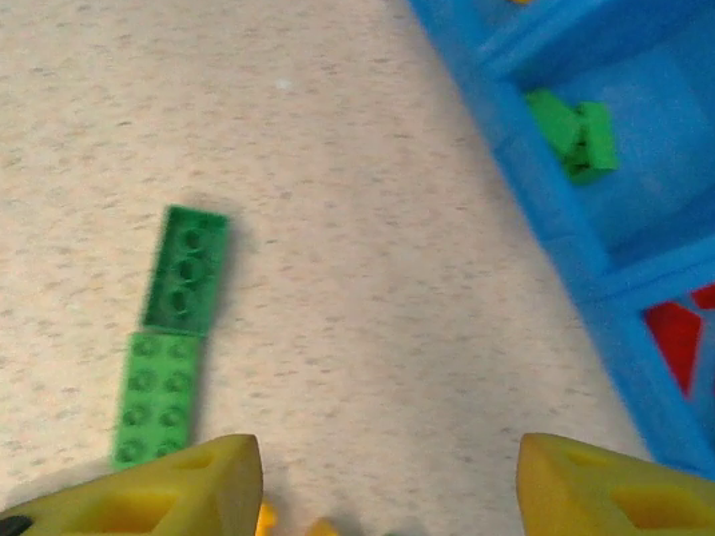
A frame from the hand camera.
(1) Excluding the object nearer the left edge of the view, which one remains, the green lego located at (161, 368) or the small red plastic brick located at (675, 326)?
(A) the small red plastic brick (B) the green lego
Solution: (A) the small red plastic brick
(2) Drawing a vertical divider line midway between the small red plastic brick located at (675, 326) and the green lego located at (161, 368), which side of it is the small red plastic brick located at (675, 326) on, left or right?
(A) left (B) right
Solution: (B) right
